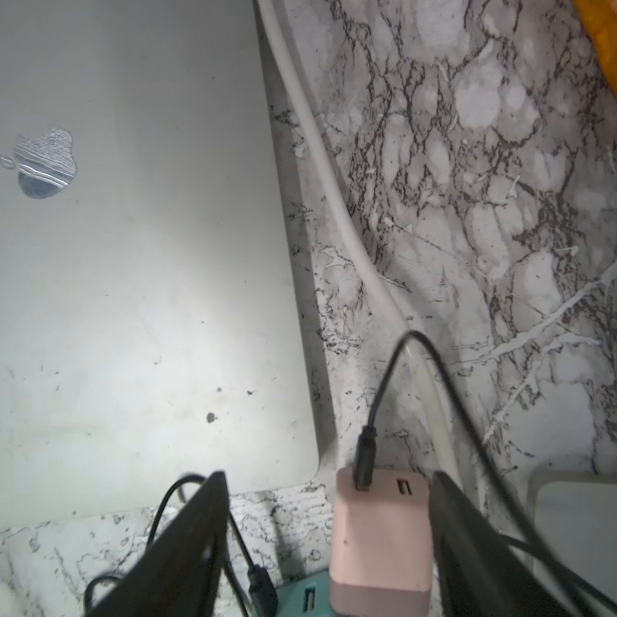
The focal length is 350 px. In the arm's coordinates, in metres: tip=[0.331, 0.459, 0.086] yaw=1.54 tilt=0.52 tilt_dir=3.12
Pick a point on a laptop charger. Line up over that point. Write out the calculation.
Laptop charger: pixel (382, 530)
Spot straight below the gripper: (334, 422)
Offset right in the image ≈ 0.019 m
Offset up in the image ≈ -0.028 m
Image right, in the arm's axes = (cos(yaw), sin(yaw)) = (cos(1.54), sin(1.54)) = (0.031, 1.000)
Image up, in the arm's axes = (-sin(yaw), cos(yaw)) = (-1.000, 0.031)
Move = offset right * image right + offset up * image up = 0.019 * (0.031, 1.000) + (-0.028) * (-1.000, 0.031) = (0.029, 0.018) m
Target = tip + move = (0.331, 0.459) + (0.029, 0.018) = (0.360, 0.477) m
Length of the move = sqrt(0.029^2 + 0.018^2) = 0.034 m
Lined up before the move (within 0.02 m)? 0.034 >= 0.02, so no
